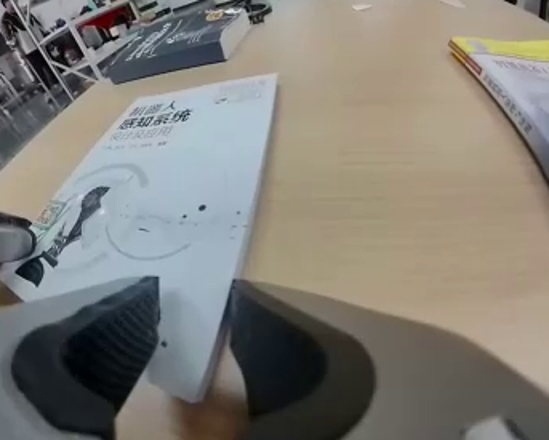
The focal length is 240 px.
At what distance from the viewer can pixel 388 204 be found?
147mm

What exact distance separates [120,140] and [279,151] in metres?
0.17

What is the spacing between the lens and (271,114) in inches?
7.98

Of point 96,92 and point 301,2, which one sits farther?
point 301,2

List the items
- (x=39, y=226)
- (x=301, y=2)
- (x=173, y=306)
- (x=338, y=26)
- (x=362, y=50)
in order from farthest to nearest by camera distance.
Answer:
(x=301, y=2) > (x=338, y=26) > (x=362, y=50) > (x=39, y=226) > (x=173, y=306)

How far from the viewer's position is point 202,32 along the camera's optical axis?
0.30 metres

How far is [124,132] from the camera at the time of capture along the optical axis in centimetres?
22.0

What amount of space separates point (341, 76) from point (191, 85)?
0.19 m

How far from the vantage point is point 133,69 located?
1.035 ft

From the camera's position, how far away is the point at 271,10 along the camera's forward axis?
45.3 cm

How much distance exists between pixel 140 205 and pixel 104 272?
0.176ft

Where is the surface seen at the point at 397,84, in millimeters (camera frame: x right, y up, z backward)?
(123, 117, -209)

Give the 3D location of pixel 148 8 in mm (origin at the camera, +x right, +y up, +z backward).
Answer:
(-1416, 2636, -2017)

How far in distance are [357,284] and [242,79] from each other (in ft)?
0.78

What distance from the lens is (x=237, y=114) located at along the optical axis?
20.5 cm

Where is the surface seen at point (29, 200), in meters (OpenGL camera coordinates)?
(-0.273, 0.006, -0.188)

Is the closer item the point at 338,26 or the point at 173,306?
the point at 173,306

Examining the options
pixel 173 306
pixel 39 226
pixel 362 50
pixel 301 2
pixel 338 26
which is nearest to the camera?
pixel 173 306

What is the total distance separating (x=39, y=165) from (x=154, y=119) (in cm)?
19.8

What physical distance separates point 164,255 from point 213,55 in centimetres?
30.1

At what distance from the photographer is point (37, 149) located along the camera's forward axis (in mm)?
255

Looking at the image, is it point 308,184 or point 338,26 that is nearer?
point 308,184

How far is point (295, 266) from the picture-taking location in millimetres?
136
